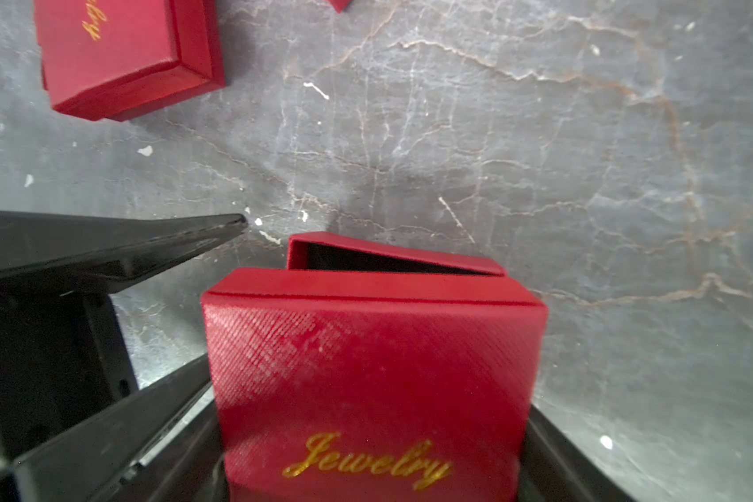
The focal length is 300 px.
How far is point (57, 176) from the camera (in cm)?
20.6
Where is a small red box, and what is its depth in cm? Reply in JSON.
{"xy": [125, 27], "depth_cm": 13.1}
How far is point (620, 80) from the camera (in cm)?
11.0
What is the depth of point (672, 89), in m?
0.106
